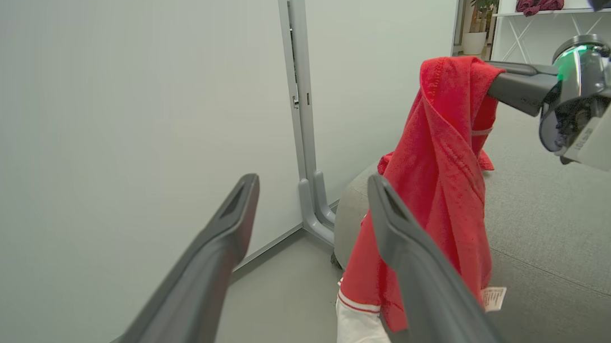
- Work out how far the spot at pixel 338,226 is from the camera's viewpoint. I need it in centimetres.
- Roughly 68 centimetres from the viewpoint.
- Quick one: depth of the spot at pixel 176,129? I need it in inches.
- It's roughly 23 inches from the lens.
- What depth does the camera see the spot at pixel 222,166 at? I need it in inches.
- The spot at pixel 222,166 sits about 26 inches away.
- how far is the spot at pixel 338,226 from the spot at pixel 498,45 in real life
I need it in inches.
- 156 inches
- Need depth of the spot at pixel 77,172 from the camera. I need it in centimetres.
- Approximately 48 centimetres.
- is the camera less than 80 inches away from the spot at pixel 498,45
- no
